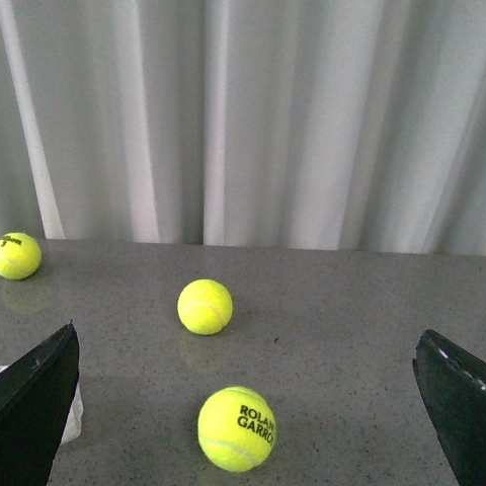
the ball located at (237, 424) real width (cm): 6.6
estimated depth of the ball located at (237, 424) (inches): 12.7
